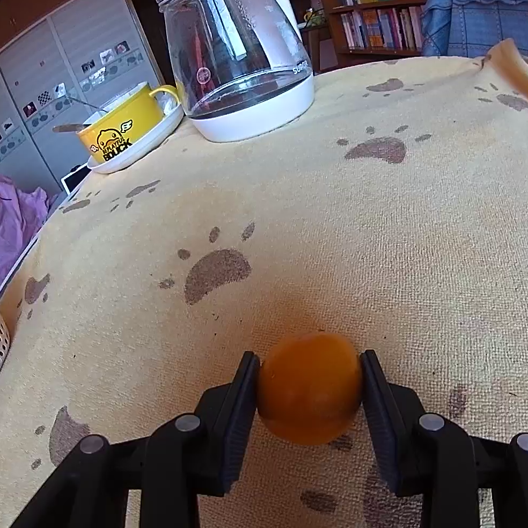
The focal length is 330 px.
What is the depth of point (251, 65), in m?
0.28
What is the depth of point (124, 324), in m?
0.19
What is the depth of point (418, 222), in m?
0.18
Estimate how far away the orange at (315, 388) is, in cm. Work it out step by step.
True span ≈ 3.3 cm
Edges: (257, 388), (361, 388)
Span in pixels = 361 − 257 = 104 px
Distance = focal length × true span ÷ span in pixels = 330 × 3.3 ÷ 104 = 10.5 cm
